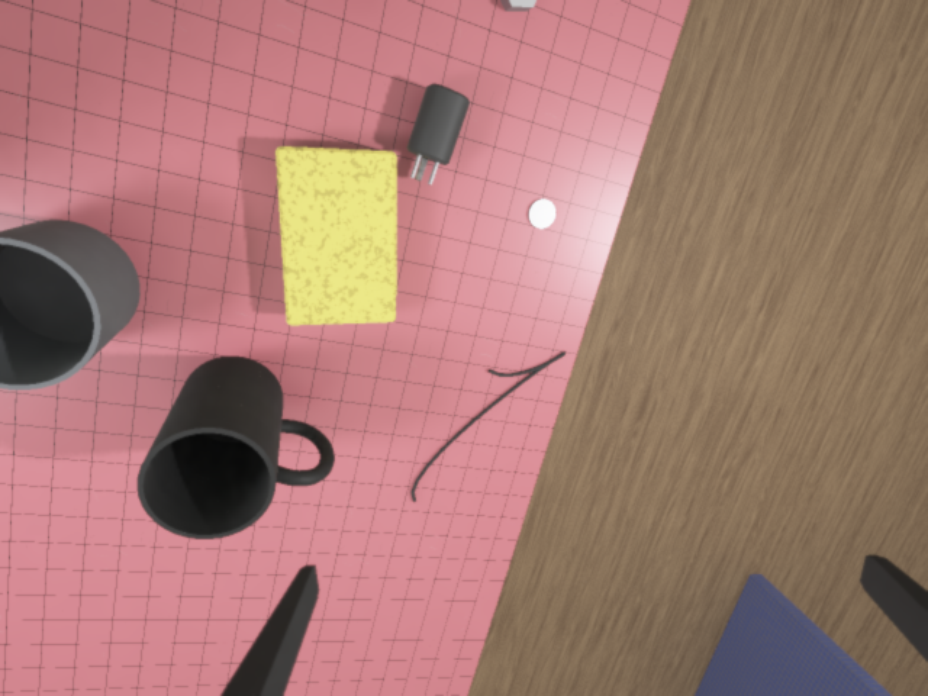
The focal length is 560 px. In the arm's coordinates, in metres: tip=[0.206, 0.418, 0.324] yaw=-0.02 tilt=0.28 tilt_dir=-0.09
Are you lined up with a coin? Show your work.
Coin: at (541, 213)
Spot straight below the gripper: (386, 272)
Gap right in the picture ≈ 0.124 m
Gap up in the picture ≈ 0.028 m
Picture right, in the arm's axes = (cos(yaw), sin(yaw)) = (cos(-0.02), sin(-0.02)) = (1.000, -0.020)
Picture up, in the arm's axes = (-sin(yaw), cos(yaw)) = (0.020, 1.000)
Move = gap right × picture right + gap up × picture up = 0.124 × (1.000, -0.020) + 0.028 × (0.020, 1.000) = (0.125, 0.026) m
Goal = tip + move = (0.206, 0.418) + (0.125, 0.026) = (0.331, 0.444) m
Distance to move = √(0.125² + 0.026²) = 0.128 m
Lined up (within 0.02 m)? 0.128 ≥ 0.02, so no
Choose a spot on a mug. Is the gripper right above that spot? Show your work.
Mug: at (219, 466)
Spot straight below the gripper: (386, 272)
Gap right in the picture ≈ -0.127 m
Gap up in the picture ≈ -0.122 m
Picture right, in the arm's axes = (cos(yaw), sin(yaw)) = (cos(-0.02), sin(-0.02)) = (1.000, -0.020)
Picture up, in the arm's axes = (-sin(yaw), cos(yaw)) = (0.020, 1.000)
Move = gap right × picture right + gap up × picture up = -0.127 × (1.000, -0.020) + (-0.122) × (0.020, 1.000) = (-0.129, -0.119) m
Goal = tip + move = (0.206, 0.418) + (-0.129, -0.119) = (0.077, 0.299) m
Distance to move = √((-0.129)² + (-0.119)²) = 0.176 m
Lined up (within 0.02 m)? 0.176 ≥ 0.02, so no
